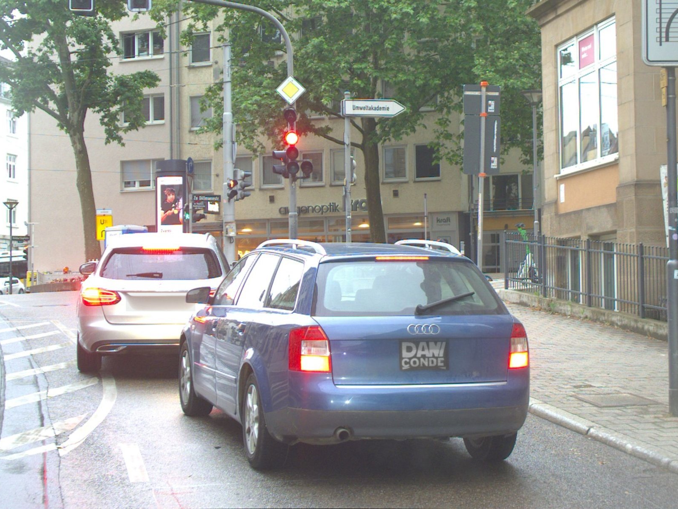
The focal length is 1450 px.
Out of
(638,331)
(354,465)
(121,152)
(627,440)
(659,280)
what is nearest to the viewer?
(354,465)

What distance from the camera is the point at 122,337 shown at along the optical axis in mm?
14443

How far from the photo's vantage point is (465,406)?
336 inches

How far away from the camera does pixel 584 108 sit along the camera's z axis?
24266mm

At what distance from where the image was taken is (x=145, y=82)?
5691 cm

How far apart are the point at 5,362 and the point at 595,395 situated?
7.17m

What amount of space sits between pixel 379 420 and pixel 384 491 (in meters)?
0.49

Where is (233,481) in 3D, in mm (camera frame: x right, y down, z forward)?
(-650, 1383, 8903)

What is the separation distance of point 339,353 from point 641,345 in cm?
1016

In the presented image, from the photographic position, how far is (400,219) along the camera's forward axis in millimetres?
61805

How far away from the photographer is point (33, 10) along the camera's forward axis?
58.7 meters

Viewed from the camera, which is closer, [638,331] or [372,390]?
[372,390]

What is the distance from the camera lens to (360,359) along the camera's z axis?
27.9 ft

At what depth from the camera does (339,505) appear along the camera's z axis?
841 centimetres

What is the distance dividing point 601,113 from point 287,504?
1742 cm

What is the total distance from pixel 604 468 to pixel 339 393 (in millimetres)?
2157

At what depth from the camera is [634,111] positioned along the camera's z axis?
2146 cm

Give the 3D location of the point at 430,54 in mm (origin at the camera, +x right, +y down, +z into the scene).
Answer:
(3141, -6820, 49888)

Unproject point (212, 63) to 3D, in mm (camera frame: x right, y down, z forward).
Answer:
(-5745, -8658, 66112)

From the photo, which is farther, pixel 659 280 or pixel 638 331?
pixel 659 280

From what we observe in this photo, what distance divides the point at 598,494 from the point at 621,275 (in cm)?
1441

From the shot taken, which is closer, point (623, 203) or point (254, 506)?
point (254, 506)

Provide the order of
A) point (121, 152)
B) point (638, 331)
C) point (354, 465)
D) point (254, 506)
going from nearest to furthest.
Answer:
point (254, 506), point (354, 465), point (638, 331), point (121, 152)
